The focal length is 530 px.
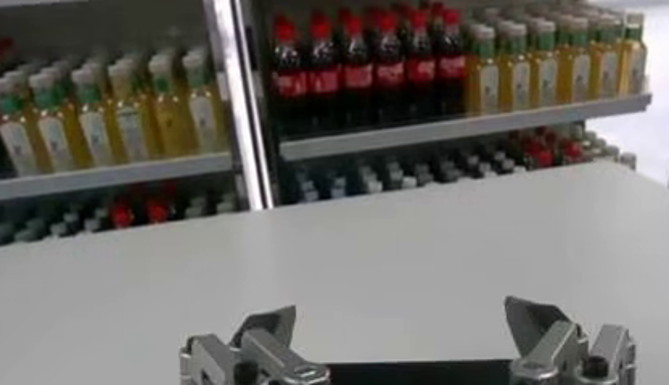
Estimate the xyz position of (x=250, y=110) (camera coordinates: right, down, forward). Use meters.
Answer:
(-0.153, -0.151, 1.012)

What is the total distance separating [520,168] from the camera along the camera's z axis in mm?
1229

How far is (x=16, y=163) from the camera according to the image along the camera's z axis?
1.125 metres

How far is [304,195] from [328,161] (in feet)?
0.596

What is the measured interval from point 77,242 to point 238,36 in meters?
0.503

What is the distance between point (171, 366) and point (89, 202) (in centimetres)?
110.3

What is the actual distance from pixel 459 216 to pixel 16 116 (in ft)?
3.086

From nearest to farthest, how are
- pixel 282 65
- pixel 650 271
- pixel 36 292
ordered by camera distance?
pixel 650 271 → pixel 36 292 → pixel 282 65

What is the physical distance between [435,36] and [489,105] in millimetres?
199

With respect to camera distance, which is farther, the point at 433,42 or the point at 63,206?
the point at 63,206

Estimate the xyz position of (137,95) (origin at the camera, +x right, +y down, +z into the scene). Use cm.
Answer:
(-39.4, -19.4, 112.4)

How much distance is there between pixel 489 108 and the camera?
46.63 inches

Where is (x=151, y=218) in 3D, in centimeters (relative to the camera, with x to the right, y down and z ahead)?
(-38.9, 5.6, 119.3)

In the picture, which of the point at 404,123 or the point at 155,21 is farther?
the point at 155,21

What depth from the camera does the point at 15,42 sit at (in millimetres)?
1347

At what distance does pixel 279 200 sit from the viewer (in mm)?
1086

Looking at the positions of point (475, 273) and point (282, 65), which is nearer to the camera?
point (475, 273)

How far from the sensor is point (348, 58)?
1128 mm

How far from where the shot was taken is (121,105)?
1113mm

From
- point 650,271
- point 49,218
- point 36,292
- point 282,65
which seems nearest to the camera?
point 650,271

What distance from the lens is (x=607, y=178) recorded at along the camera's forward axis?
613mm

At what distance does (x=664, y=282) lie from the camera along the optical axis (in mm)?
406

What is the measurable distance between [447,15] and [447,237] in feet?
2.509
